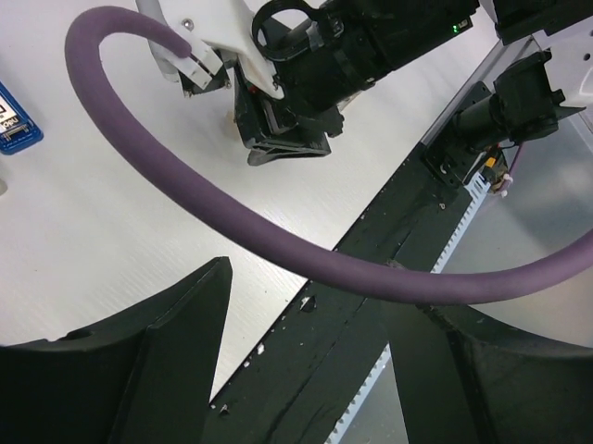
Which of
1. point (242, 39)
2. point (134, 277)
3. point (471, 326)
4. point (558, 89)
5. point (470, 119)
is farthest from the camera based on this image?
point (470, 119)

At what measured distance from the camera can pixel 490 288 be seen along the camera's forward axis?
78 mm

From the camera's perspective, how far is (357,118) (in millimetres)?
443

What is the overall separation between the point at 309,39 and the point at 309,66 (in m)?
0.016

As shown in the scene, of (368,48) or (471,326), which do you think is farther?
(368,48)

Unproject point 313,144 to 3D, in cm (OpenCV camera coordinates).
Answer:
(0.9, -5.9, 27.2)

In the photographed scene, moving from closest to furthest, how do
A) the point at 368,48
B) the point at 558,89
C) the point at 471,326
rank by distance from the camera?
the point at 471,326 → the point at 368,48 → the point at 558,89

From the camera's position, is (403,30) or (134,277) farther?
(134,277)

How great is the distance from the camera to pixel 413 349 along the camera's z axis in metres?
0.103

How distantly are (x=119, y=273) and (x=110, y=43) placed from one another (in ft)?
0.691

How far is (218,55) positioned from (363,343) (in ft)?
1.043

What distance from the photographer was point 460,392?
0.237ft

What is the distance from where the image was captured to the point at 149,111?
13.15 inches

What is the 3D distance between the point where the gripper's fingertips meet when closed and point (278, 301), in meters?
0.219

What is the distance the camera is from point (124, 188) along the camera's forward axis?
314 mm

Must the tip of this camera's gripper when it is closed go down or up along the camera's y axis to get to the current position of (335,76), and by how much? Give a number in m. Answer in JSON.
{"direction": "up", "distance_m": 0.109}

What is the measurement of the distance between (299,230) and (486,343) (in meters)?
0.319

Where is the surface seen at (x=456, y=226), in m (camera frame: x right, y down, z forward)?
(0.206, 0.005, 0.480)

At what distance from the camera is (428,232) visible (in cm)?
45.7

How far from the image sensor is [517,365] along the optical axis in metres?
0.052

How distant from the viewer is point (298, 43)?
0.732 ft

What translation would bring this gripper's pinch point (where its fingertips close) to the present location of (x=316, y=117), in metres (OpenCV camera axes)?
(0.009, -0.090, 0.092)

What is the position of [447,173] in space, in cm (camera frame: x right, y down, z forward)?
(19.7, -6.6, 48.4)

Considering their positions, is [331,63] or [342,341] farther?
[342,341]

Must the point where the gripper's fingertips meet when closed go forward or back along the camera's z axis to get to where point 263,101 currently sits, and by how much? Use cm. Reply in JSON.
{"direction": "forward", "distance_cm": 7.1}

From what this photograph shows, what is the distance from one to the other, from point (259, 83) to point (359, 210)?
0.242m

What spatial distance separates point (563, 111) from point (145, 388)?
0.476 m
